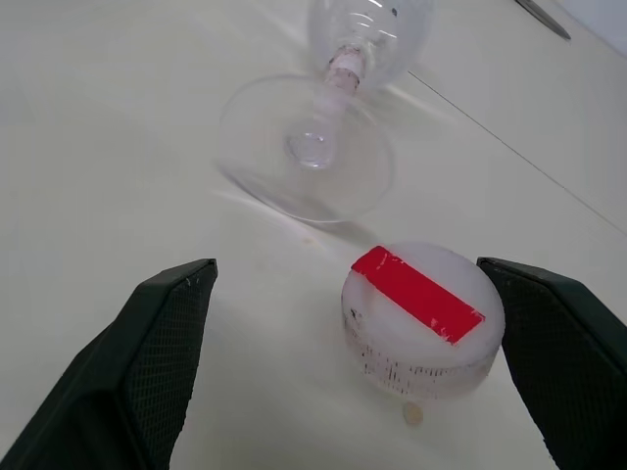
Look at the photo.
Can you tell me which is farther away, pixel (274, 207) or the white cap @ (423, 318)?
pixel (274, 207)
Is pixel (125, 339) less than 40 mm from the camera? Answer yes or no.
No
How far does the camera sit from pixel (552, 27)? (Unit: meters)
The camera is 0.425 m from pixel (552, 27).
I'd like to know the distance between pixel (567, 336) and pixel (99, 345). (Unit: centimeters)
That's roughly 8.1 cm.
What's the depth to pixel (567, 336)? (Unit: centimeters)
Depth: 6.8 cm.
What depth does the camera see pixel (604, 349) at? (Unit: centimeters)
Depth: 6.0 cm.
